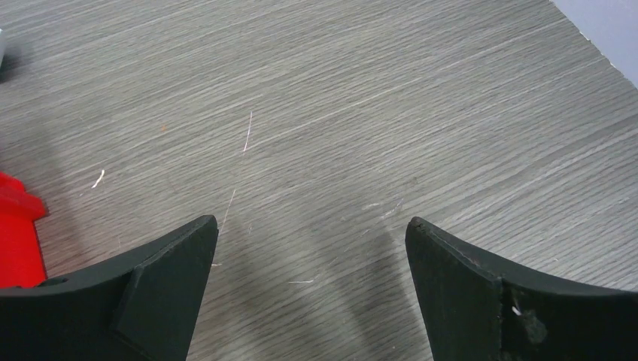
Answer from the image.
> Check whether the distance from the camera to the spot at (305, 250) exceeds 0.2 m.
No
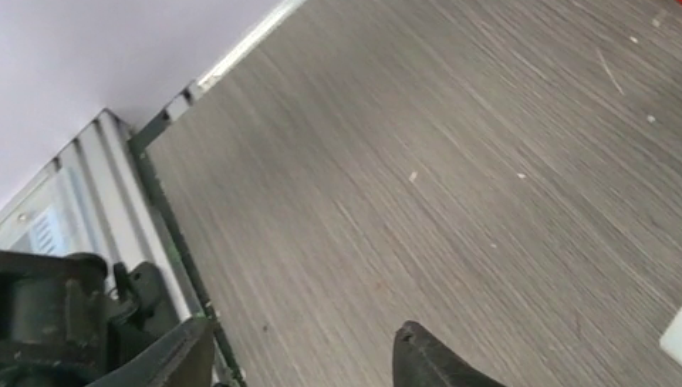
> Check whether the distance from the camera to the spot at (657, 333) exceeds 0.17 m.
Yes
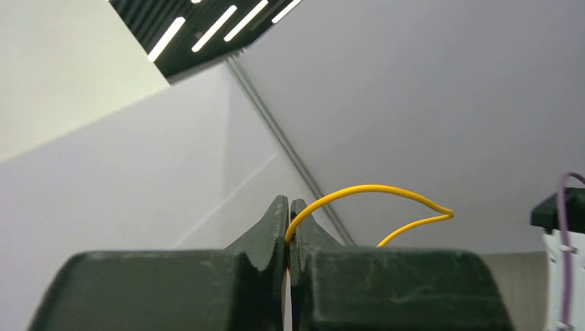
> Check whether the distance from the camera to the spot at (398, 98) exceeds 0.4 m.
Yes
